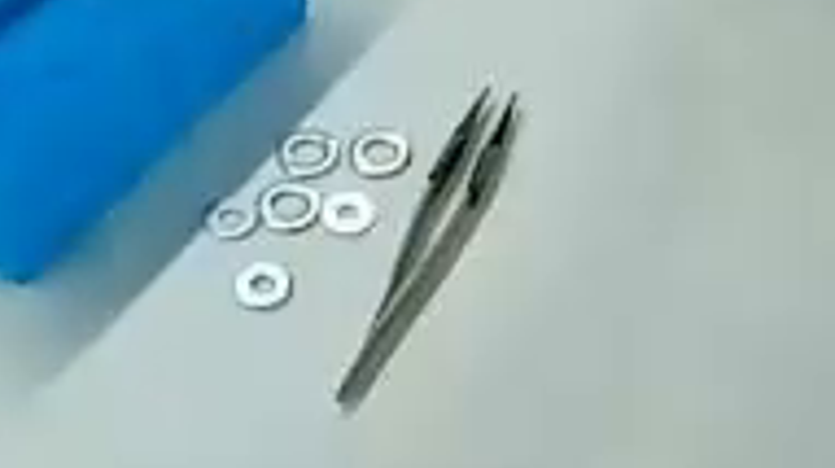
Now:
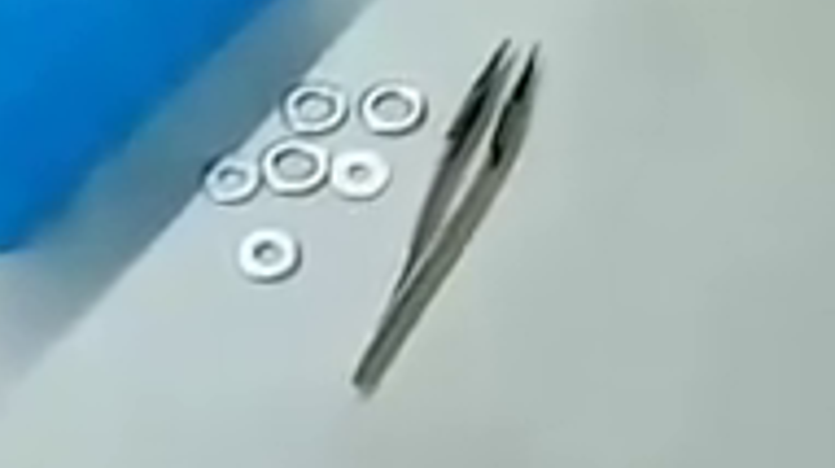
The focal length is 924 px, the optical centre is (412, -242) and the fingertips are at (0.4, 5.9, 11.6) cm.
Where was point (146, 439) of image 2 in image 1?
[146, 454]
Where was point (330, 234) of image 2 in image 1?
[320, 267]
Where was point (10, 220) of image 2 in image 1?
[28, 256]
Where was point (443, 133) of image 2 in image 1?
[426, 175]
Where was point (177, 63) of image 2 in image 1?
[183, 113]
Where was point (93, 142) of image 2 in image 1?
[105, 186]
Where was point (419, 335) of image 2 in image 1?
[401, 358]
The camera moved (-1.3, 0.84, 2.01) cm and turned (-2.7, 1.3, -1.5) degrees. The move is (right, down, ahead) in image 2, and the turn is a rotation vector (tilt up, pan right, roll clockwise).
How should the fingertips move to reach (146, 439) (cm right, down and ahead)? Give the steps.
Same point in image 1: (146, 454)
Lens distortion: too large to triangulate
Depth ≈ 15.9 cm
Right of the camera ≈ -6.0 cm
Down from the camera ≈ 15.3 cm
Offset = (right, down, depth) − fingertips = (-6.0, 15.3, 15.9) − (0.4, 5.9, 11.6) = (-6.4, 9.4, 4.3) cm
Would the fingertips close on that exact spot? no
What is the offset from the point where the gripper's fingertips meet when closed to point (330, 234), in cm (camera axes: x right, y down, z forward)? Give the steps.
Same point in image 1: (320, 267)
Lens distortion: too large to triangulate
Depth ≈ 21.7 cm
Right of the camera ≈ -2.2 cm
Down from the camera ≈ 12.4 cm
Offset = (right, down, depth) − fingertips = (-2.2, 12.4, 21.7) − (0.4, 5.9, 11.6) = (-2.6, 6.5, 10.1) cm
Would the fingertips close on that exact spot? no
